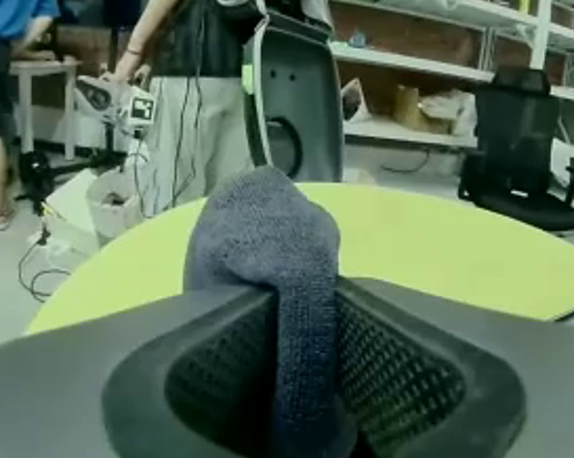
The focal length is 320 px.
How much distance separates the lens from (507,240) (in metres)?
0.403

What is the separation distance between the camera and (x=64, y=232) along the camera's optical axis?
4.502 ft

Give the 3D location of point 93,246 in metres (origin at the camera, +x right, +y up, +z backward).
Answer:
(-0.855, -0.119, -1.362)

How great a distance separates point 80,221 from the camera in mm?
1342

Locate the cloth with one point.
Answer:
(265, 242)

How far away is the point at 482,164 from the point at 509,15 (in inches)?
39.41

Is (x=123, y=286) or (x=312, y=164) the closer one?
(x=123, y=286)

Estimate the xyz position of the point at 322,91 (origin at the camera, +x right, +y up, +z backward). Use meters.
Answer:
(0.096, 0.367, -0.798)

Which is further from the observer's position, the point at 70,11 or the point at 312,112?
the point at 70,11

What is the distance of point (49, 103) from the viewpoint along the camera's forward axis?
2156 millimetres

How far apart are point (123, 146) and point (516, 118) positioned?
2.738 m

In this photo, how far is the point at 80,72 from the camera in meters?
1.966

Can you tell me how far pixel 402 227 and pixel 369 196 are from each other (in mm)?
89

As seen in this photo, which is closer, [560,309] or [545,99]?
[560,309]

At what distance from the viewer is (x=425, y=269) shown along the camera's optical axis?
1.201 feet

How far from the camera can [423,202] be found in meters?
0.491

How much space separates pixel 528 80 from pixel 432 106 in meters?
0.623

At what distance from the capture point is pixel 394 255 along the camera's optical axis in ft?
1.262
